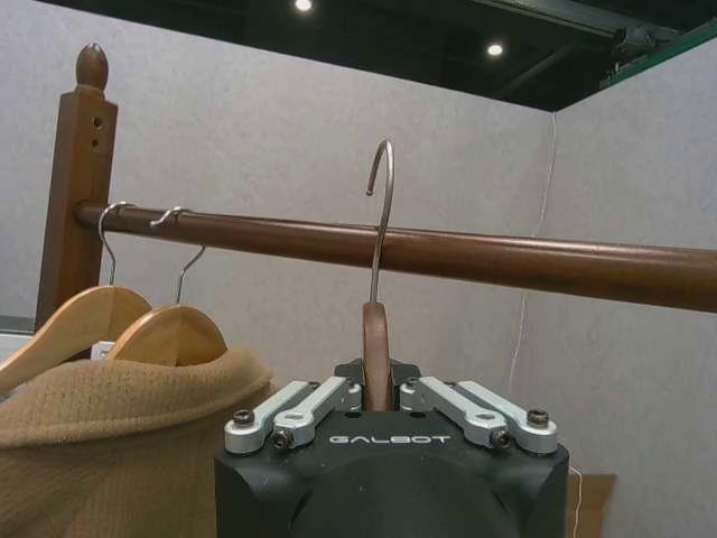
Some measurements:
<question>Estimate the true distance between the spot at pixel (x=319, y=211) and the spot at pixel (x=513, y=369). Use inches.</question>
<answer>The distance is about 45.8 inches.</answer>
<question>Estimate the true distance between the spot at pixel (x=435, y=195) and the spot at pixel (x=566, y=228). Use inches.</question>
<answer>The distance is about 22.6 inches.</answer>
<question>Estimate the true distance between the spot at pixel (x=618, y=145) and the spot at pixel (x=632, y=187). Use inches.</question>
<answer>The distance is about 8.8 inches.</answer>
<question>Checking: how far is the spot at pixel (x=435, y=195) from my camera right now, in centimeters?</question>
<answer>193.2 centimeters.</answer>
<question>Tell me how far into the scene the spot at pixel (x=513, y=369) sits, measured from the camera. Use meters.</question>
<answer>It's 2.056 meters away.</answer>
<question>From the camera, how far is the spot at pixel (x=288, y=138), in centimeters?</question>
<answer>Approximately 178.2 centimeters.</answer>
